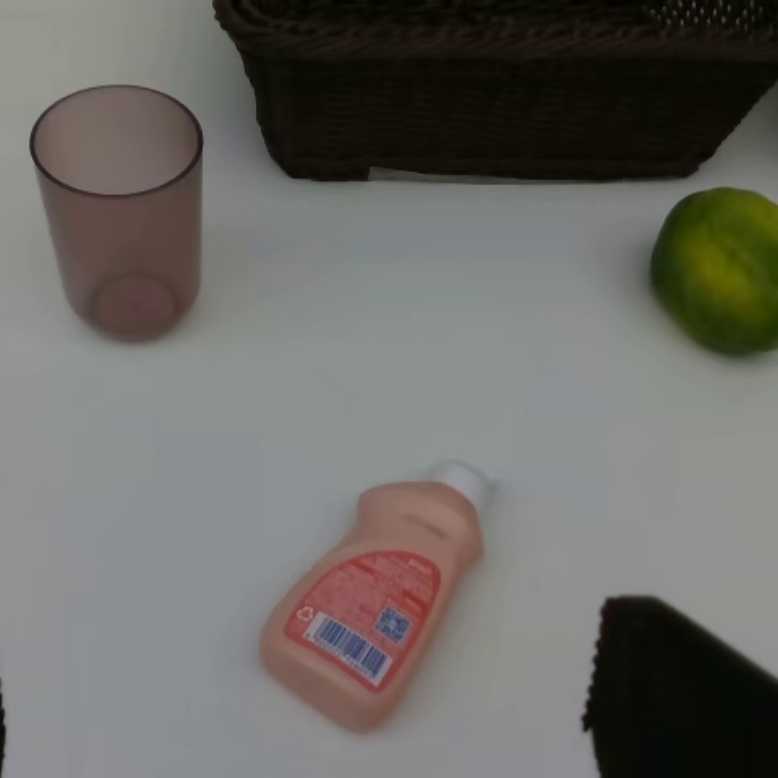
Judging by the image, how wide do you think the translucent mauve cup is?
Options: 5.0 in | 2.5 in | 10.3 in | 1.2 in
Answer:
2.5 in
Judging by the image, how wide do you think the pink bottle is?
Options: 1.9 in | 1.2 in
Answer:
1.9 in
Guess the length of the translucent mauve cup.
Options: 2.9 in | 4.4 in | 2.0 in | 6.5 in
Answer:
4.4 in
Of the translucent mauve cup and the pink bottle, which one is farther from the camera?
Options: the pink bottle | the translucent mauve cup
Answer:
the translucent mauve cup
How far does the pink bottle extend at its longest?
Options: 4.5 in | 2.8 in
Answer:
4.5 in
